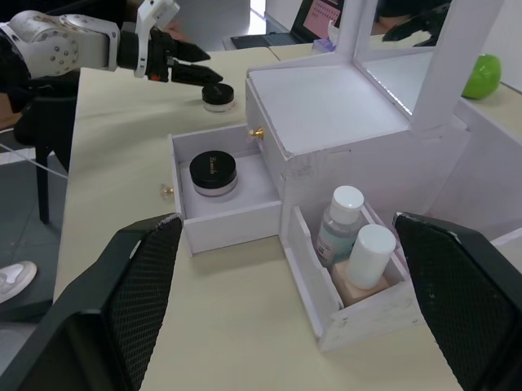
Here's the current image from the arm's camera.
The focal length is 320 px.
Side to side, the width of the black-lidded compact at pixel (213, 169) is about 2.0 inches.
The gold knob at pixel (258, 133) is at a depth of 13.1 inches.
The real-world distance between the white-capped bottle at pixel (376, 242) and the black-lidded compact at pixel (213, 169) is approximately 8.3 inches.
